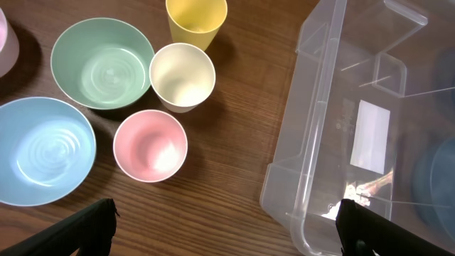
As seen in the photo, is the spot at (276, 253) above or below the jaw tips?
Below.

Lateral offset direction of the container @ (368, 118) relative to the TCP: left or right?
Right.

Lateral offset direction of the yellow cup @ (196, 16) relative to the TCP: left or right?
Left.

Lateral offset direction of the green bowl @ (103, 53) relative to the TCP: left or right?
Left.

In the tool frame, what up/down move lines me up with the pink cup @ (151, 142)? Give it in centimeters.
8.5 centimeters down.

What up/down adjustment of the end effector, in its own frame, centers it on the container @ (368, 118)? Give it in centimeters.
9.6 centimeters down.

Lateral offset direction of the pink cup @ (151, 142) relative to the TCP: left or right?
Left.

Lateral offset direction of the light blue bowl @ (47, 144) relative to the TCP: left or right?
Left.

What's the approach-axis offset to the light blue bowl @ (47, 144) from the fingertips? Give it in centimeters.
18.2 centimeters.

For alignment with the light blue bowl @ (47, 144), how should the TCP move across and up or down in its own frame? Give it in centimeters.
23.1 centimeters to the left, 7.5 centimeters down.

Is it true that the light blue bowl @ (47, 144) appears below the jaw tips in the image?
No.

